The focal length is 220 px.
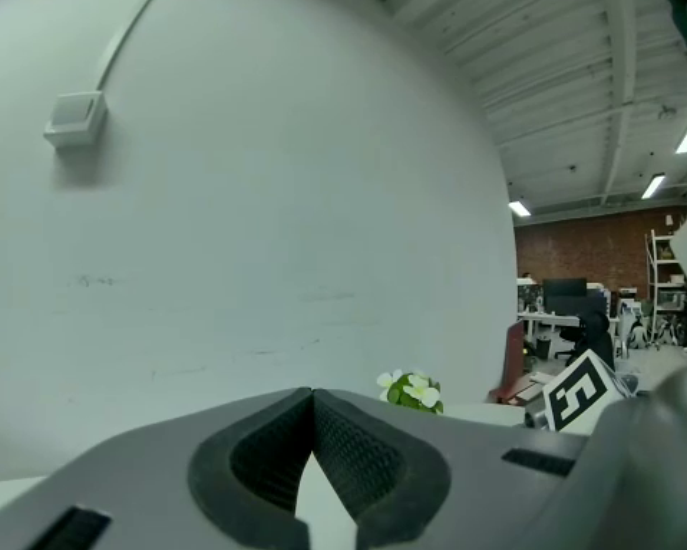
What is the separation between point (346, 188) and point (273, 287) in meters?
0.271

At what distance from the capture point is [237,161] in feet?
1.084

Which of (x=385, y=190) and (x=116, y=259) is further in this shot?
(x=385, y=190)

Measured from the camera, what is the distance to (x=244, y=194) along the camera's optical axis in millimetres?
338

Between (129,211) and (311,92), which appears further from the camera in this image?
(311,92)

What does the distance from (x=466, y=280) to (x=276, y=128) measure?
2.648 feet

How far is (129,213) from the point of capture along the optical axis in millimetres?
228

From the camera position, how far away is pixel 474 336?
33.82 inches

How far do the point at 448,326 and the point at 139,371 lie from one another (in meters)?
0.818

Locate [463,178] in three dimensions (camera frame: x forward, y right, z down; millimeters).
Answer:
(867, 527, -411)

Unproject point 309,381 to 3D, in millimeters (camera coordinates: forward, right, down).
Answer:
(394, -63, 208)

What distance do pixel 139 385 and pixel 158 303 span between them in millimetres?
136

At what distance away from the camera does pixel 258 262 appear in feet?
1.146

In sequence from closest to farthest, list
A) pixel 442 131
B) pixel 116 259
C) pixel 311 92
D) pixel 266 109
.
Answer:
pixel 116 259, pixel 266 109, pixel 311 92, pixel 442 131

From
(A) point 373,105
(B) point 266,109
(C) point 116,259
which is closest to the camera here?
(C) point 116,259

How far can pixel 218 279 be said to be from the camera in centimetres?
30.9

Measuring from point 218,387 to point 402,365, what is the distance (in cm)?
45.1

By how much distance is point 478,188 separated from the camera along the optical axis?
0.969 metres

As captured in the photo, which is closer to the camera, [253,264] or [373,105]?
[253,264]

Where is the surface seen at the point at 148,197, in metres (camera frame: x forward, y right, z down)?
(0.244, -0.293, -0.125)

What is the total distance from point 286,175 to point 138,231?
274 mm

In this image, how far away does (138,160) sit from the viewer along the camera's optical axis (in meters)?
0.231

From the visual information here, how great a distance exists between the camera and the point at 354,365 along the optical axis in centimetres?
46.1
